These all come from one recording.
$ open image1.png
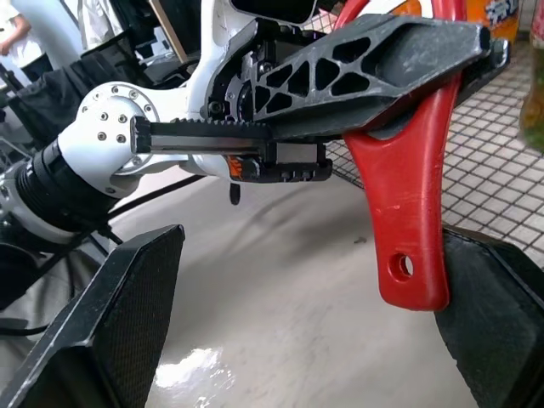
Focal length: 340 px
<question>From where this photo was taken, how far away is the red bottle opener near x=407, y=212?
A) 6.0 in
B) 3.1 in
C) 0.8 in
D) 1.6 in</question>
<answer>B) 3.1 in</answer>
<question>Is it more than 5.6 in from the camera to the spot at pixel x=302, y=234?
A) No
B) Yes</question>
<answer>B) Yes</answer>
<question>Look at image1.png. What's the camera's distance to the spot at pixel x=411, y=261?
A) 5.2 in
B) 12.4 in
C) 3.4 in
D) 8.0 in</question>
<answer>C) 3.4 in</answer>
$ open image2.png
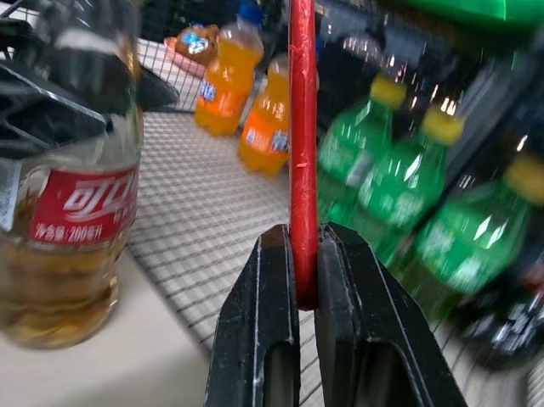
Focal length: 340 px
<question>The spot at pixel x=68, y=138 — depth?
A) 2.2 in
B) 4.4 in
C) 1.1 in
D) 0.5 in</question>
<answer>B) 4.4 in</answer>
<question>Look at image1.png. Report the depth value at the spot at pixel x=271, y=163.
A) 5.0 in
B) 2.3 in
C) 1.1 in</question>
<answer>A) 5.0 in</answer>
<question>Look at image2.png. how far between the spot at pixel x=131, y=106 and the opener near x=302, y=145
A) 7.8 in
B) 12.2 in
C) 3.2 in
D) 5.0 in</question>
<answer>C) 3.2 in</answer>
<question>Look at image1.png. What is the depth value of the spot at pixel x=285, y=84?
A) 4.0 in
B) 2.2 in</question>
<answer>A) 4.0 in</answer>
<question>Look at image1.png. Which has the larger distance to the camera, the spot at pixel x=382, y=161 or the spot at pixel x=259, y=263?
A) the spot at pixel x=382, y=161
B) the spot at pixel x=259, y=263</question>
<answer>B) the spot at pixel x=259, y=263</answer>
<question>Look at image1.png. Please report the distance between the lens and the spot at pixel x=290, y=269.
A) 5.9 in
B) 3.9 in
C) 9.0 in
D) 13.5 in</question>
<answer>C) 9.0 in</answer>
